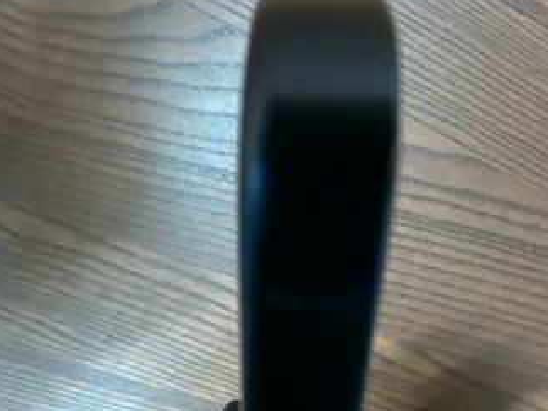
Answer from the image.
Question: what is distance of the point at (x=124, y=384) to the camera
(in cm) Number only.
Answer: 29.9

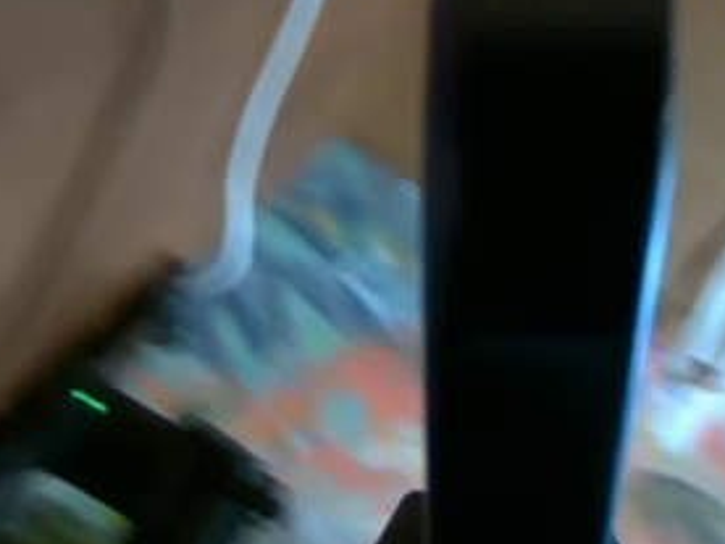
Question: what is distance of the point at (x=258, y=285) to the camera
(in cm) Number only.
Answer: 121.8

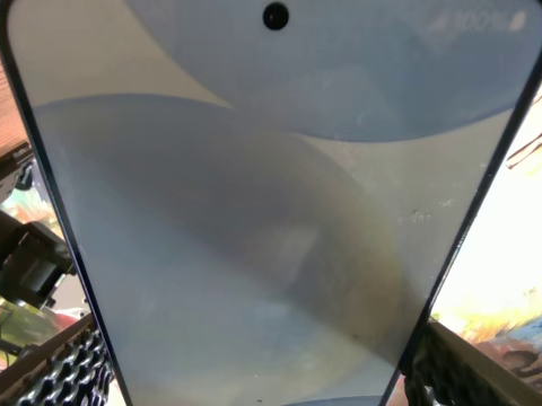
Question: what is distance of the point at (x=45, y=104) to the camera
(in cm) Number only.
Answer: 5.3

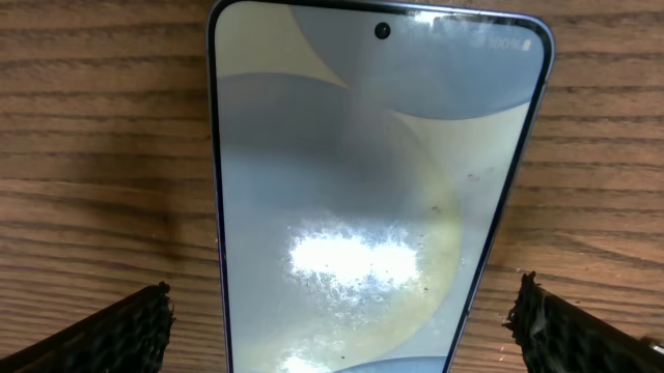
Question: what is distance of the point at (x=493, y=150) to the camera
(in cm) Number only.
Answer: 8.4

